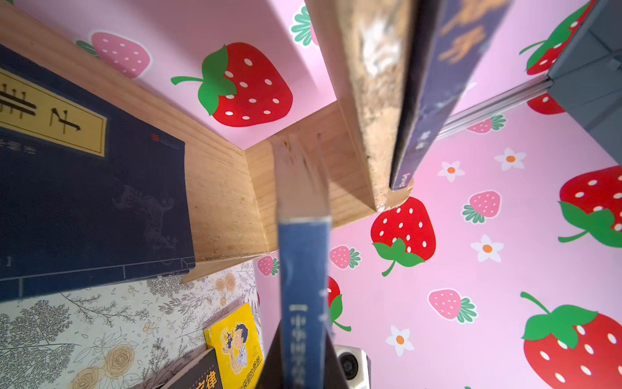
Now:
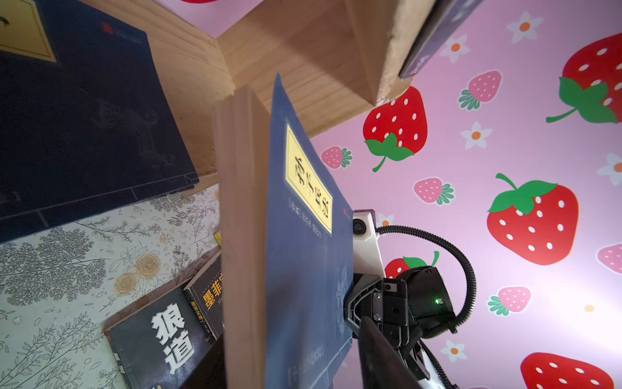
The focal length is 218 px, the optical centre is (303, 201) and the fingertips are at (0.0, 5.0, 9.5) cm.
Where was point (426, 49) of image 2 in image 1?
[404, 168]
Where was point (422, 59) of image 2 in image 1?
[404, 175]
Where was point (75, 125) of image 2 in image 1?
[94, 202]
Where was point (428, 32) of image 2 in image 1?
[399, 155]
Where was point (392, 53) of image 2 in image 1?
[374, 169]
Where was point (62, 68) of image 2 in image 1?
[106, 161]
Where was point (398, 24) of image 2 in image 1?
[369, 148]
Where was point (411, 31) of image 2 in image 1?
[384, 153]
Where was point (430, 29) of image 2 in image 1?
[400, 153]
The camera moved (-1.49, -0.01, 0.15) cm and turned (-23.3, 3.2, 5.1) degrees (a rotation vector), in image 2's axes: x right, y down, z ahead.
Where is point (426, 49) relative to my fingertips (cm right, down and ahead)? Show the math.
Match in image 1: (404, 168)
Lens distortion: small
With the camera's turn undone = (404, 168) rotated by (23.3, -3.2, -5.1) degrees = (397, 57)
Disparity in x = 397 − 426 = -29 px
Pixels from centre = 397 − 303 = 94 px
Depth = (focal length × move right − pixels from centre × move ahead) / disparity = (218 × (-1.49) − 94 × 0.15) / (-29) = (-324.82 − 14.1) / (-29) = -338.92 / (-29) = 11.7 cm
Right of the camera ≈ 6.6 cm
Down from the camera ≈ -7.7 cm
From the fingertips = (right, down, depth) − fingertips = (6.6, -7.7, 11.7) − (0.0, 5.0, 9.5) = (6.6, -12.7, 2.2) cm
Between the fingers? no
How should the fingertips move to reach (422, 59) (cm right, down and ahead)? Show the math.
Match in image 1: (404, 175)
Lens distortion: small
With the camera's turn undone = (404, 175) rotated by (23.3, -3.2, -5.1) degrees = (396, 67)
Disparity in x = 396 − 422 = -26 px
Pixels from centre = 396 − 303 = 93 px
Depth = (focal length × move right − pixels from centre × move ahead) / disparity = (218 × (-1.49) − 93 × 0.15) / (-26) = (-324.82 − 13.95) / (-26) = -338.77 / (-26) = 13.0 cm
Right of the camera ≈ 7.1 cm
Down from the camera ≈ -8.0 cm
From the fingertips = (right, down, depth) − fingertips = (7.1, -8.0, 13.0) − (0.0, 5.0, 9.5) = (7.1, -13.0, 3.5) cm
Between the fingers? no
